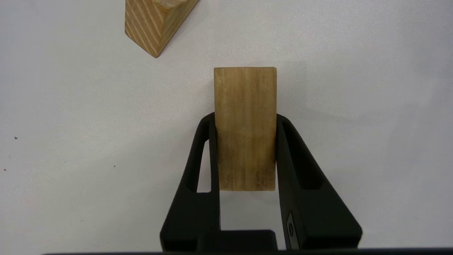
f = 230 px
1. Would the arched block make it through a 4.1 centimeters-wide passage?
yep
